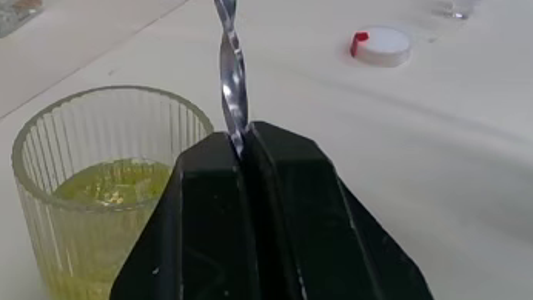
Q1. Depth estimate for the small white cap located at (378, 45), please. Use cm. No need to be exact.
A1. 40 cm.

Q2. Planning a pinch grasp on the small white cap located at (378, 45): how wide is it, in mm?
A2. About 39 mm.

